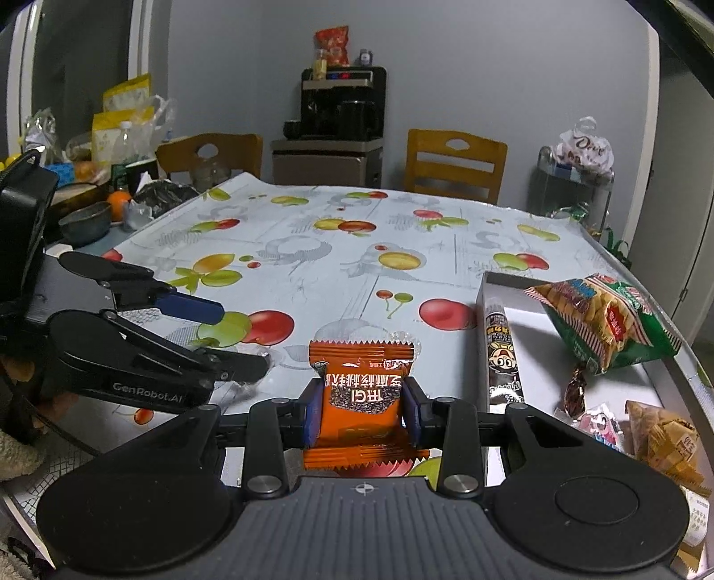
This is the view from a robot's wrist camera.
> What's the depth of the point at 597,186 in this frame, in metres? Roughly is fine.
The camera is 1.06 metres from the point at 597,186.
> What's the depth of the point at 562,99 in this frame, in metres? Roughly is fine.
The camera is 1.08 metres from the point at 562,99.
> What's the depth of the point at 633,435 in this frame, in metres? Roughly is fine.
The camera is 0.16 metres from the point at 633,435.
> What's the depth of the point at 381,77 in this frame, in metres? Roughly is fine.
The camera is 1.23 metres from the point at 381,77.
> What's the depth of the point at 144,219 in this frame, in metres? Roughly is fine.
The camera is 0.51 metres from the point at 144,219.
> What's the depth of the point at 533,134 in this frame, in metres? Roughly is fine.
The camera is 1.22 metres from the point at 533,134.
